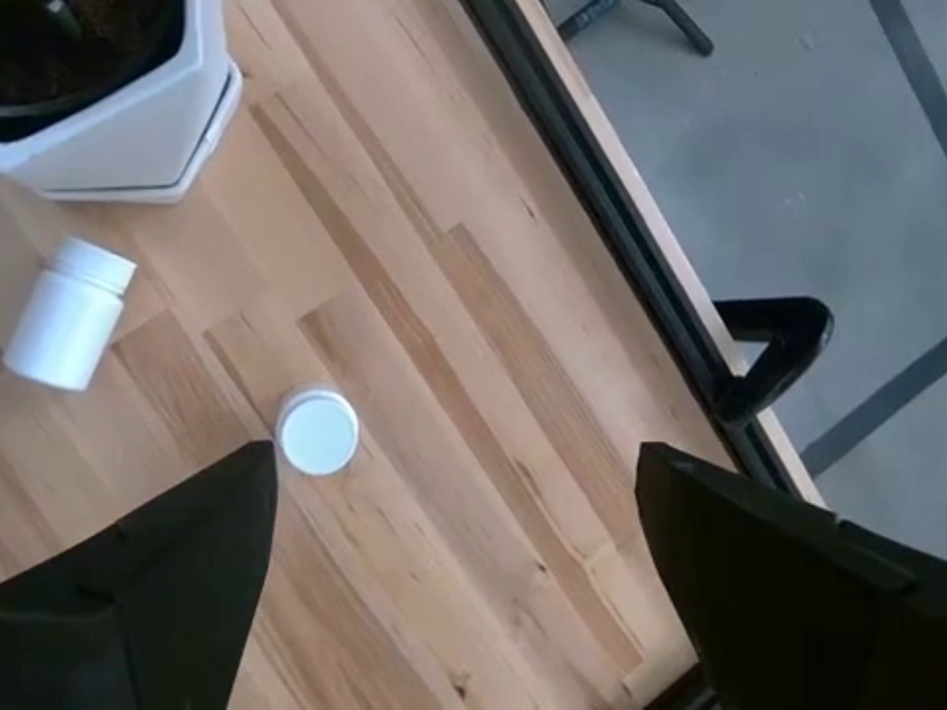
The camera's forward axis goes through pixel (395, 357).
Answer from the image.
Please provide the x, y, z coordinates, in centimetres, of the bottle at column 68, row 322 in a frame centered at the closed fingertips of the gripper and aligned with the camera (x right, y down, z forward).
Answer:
-17.3, -3.5, 19.7
